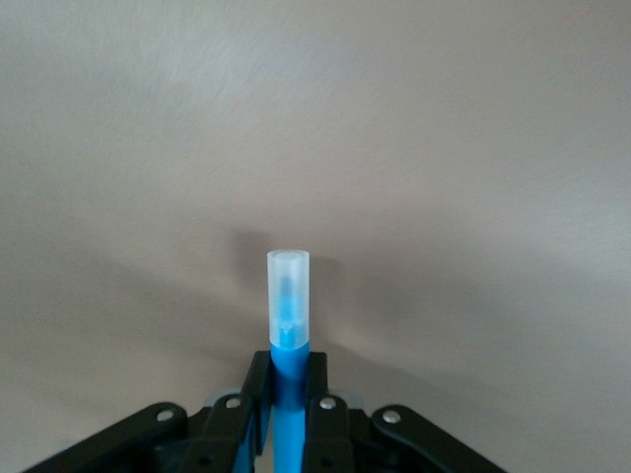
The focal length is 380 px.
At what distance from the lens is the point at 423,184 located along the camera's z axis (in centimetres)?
16.4

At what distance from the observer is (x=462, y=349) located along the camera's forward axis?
17.7 cm

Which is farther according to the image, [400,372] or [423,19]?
[400,372]

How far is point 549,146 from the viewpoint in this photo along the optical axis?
15.9cm

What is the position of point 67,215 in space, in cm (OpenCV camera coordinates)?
(-11.3, -1.0, 17.1)

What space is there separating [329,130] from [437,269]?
7.7 centimetres

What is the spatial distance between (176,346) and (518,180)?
0.564 feet

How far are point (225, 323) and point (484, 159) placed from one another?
0.449 ft

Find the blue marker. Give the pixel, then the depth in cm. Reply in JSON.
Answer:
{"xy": [288, 315], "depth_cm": 14.2}

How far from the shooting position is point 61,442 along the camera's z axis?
194 mm

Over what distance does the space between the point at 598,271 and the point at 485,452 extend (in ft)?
0.336

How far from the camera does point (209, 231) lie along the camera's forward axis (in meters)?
0.171

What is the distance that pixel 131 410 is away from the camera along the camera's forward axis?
18.9 cm

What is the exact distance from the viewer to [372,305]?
0.573 ft

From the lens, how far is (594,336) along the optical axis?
17.4 cm

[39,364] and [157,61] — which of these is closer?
[157,61]

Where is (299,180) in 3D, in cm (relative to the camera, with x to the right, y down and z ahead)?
(-0.8, -2.5, 16.5)
